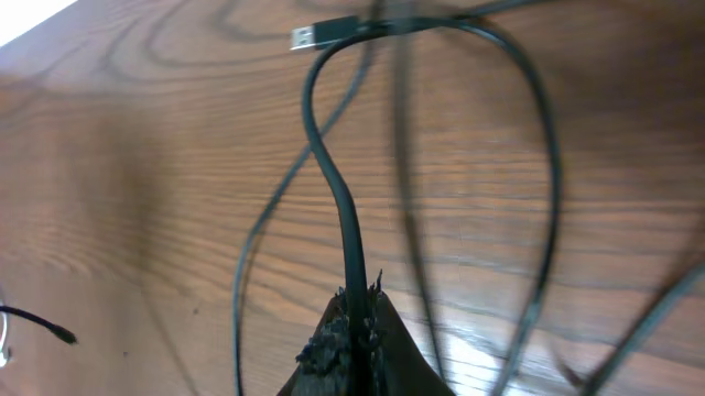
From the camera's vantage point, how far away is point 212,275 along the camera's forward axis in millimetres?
305

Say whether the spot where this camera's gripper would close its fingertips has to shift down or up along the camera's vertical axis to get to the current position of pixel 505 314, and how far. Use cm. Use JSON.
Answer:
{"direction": "down", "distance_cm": 2.7}

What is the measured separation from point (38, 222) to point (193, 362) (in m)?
0.364

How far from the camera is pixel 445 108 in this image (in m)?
0.208

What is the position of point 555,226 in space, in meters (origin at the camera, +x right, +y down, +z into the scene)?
(0.103, 0.015, 0.177)

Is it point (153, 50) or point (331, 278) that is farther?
point (153, 50)

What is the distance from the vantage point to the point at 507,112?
0.624ft

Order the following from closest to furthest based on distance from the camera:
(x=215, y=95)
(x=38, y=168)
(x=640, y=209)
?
(x=640, y=209) → (x=215, y=95) → (x=38, y=168)

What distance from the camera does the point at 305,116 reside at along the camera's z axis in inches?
10.18

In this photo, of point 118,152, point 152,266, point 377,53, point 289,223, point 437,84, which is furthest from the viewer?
point 118,152

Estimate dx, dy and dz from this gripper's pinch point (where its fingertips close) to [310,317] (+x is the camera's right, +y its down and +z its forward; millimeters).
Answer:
(-27, 50, 156)

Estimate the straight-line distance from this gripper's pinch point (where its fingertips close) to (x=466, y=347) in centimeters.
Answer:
13.0

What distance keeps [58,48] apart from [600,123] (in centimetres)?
62.6

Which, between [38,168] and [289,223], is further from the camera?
[38,168]

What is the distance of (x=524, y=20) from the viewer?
0.615 ft

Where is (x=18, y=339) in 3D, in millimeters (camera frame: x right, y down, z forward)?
(-475, 206, 510)

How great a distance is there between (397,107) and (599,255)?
0.440ft

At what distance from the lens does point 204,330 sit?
307 millimetres

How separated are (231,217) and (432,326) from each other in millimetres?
180

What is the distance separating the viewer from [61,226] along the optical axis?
0.457 metres

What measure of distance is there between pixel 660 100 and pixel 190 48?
35.1 centimetres

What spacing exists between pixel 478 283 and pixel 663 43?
0.459 feet

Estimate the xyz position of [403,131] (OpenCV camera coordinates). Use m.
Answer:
(0.034, -0.040, 0.220)

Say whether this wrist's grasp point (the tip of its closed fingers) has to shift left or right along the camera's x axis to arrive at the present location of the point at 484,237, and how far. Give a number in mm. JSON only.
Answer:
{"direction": "right", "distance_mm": 74}

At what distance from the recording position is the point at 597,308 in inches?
6.56

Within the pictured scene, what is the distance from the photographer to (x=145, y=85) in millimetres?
370

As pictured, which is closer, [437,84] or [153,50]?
[437,84]
